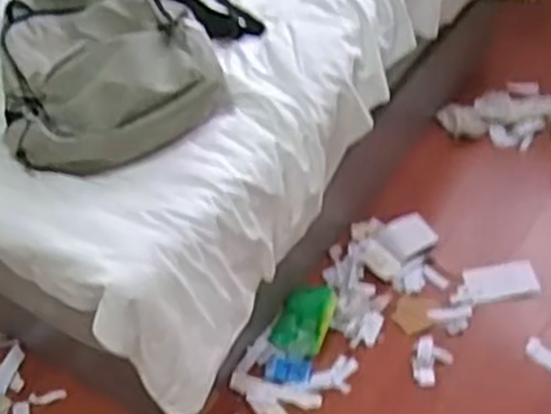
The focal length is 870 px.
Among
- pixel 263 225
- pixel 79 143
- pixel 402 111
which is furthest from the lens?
pixel 402 111

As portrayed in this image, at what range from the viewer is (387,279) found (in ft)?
5.852

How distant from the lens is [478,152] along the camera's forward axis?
2.097 meters

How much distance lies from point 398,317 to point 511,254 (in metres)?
0.317

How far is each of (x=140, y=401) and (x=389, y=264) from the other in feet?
1.893

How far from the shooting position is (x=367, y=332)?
1.714 meters

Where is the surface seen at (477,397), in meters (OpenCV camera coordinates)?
(0.375, 0.355, 1.636)

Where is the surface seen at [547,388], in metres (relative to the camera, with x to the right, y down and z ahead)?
(0.501, 0.336, 1.636)

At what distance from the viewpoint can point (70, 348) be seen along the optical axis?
1.668 meters

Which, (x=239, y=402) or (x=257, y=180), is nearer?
(x=257, y=180)

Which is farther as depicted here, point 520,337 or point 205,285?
point 520,337

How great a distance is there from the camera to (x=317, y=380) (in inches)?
64.83

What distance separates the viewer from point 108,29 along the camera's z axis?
154.9 centimetres

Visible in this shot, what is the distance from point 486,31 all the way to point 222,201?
1.042 m

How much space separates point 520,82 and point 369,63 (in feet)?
2.318

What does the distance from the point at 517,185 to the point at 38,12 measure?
1.121 metres

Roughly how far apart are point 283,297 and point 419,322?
270 mm

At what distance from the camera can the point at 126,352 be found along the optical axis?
51.32 inches

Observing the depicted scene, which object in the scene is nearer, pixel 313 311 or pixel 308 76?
pixel 308 76

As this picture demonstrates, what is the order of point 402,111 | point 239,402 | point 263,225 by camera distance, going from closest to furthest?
point 263,225 → point 239,402 → point 402,111

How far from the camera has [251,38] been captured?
158.9 cm

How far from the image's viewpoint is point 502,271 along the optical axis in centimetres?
180.5

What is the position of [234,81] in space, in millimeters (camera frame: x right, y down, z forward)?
(-72, -216, 1508)
